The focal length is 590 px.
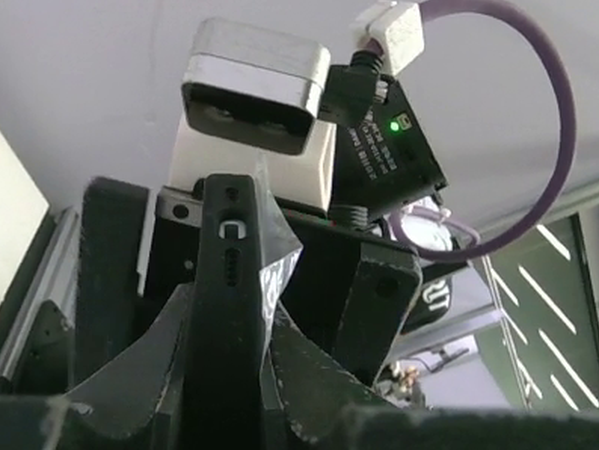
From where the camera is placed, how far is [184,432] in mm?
92

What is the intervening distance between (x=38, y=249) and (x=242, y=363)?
0.670 m

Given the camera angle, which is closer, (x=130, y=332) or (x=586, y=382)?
(x=130, y=332)

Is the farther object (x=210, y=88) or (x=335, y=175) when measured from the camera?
(x=335, y=175)

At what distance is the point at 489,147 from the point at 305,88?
0.738 meters

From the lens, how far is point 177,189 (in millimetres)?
235

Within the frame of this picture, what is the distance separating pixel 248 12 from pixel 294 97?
1.954 ft

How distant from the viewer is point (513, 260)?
4225mm

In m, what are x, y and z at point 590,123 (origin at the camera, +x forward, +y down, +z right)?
(0.869, -0.142, 0.402)

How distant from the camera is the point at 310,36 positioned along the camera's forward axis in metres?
0.753

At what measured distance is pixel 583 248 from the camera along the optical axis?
4164 mm

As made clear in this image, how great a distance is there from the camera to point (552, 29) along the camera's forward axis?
793 mm

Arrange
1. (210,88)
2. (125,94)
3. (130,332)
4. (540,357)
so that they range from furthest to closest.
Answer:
(540,357) → (125,94) → (130,332) → (210,88)

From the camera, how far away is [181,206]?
0.220 meters

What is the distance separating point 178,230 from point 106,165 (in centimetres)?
62.7

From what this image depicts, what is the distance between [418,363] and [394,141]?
312.2 centimetres

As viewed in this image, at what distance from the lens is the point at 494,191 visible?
90.5cm

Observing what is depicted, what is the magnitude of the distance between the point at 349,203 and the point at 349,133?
31 mm

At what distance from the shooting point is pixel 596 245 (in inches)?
162.49

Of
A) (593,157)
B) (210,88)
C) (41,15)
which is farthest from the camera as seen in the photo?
(593,157)

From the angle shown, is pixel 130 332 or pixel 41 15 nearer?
pixel 130 332

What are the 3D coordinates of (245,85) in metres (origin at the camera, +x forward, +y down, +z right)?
(0.179, -0.042, -0.017)

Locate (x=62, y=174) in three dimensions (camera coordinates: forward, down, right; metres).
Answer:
(0.796, -0.071, -0.331)
